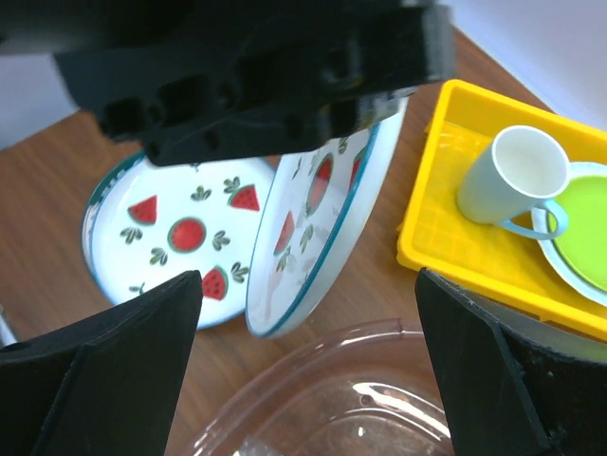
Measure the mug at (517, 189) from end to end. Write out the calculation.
True span ~ 11.1 cm
Endpoints: (506, 229), (535, 128)
Span in the image = sqrt((535 - 506)**2 + (229 - 128)**2) = 105 px
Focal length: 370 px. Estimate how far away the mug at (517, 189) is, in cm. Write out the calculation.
Depth = focal length * true span / span in the image = 370 * 11.1 / 105 = 39.1 cm
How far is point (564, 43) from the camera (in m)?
0.502
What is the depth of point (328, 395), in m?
0.374
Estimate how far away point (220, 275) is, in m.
0.370
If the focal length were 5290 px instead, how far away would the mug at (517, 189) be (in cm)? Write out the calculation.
Depth = focal length * true span / span in the image = 5290 * 11.1 / 105 = 559.2 cm
